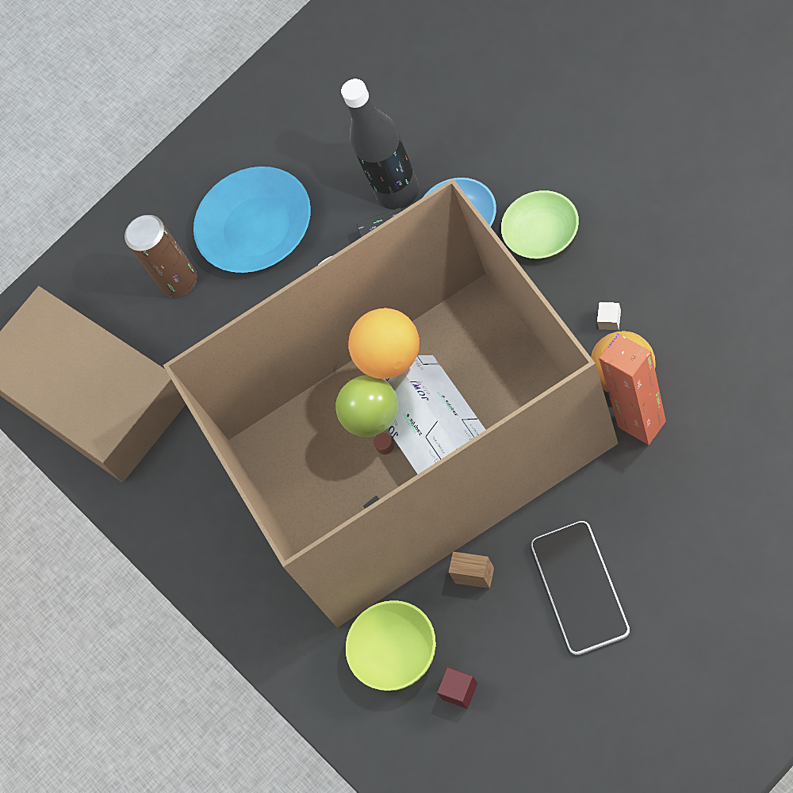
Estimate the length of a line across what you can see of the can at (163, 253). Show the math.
Real size ≈ 5.2 cm
Endpoints: (144, 267), (177, 244)
Size in the image = √((177 - 144)² + (267 - 244)²) = 40 px
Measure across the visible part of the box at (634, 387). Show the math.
Real size ≈ 5.9 cm
Endpoints: (609, 395), (657, 382)
Size in the image = √((657 - 609)² + (395 - 382)²) = 50 px
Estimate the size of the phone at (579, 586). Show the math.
Real size ≈ 14.8 cm
Endpoints: (558, 529), (601, 645)
Size in the image = √((601 - 558)² + (645 - 529)²) = 124 px
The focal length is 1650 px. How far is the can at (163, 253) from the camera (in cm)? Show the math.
Distance = focal length · real size / size in the image = 1650 · 5.2 / 40 = 214.5 cm
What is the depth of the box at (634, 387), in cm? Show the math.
Distance = focal length · real size / size in the image = 1650 · 5.9 / 50 = 194.7 cm
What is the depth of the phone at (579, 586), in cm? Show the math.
Distance = focal length · real size / size in the image = 1650 · 14.8 / 124 = 196.9 cm
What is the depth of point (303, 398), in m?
2.091
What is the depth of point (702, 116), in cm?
213.3
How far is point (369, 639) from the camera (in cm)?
192.9
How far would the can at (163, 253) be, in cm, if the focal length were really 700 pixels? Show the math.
Distance = focal length · real size / size in the image = 700 · 5.2 / 40 = 91.0 cm
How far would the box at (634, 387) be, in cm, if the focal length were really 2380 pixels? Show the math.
Distance = focal length · real size / size in the image = 2380 · 5.9 / 50 = 280.8 cm
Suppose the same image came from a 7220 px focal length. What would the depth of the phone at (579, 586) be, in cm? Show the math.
Distance = focal length · real size / size in the image = 7220 · 14.8 / 124 = 861.7 cm
